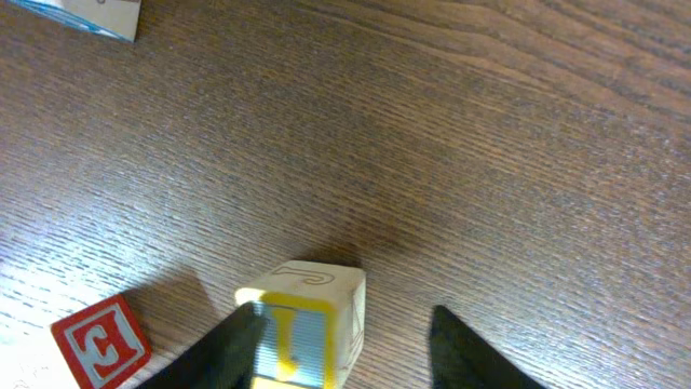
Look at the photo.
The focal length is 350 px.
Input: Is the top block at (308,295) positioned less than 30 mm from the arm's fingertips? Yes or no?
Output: yes
